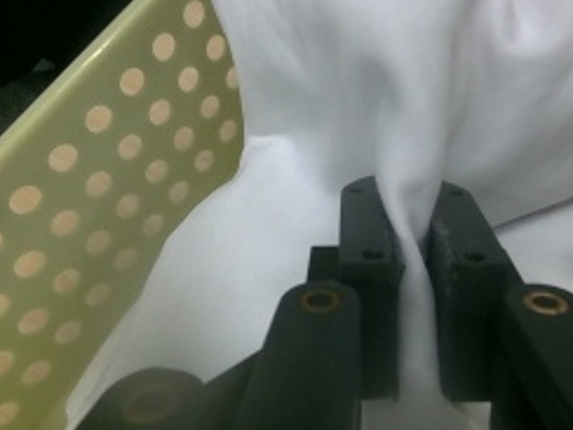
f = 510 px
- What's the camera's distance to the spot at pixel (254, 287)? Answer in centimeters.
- 14.1 cm
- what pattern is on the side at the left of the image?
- rows of round holes
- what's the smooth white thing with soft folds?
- a piece of cloth
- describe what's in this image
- A dark gripper has a fold of white cloth between its jaws, next to a yellow-green plastic basket with round holes.
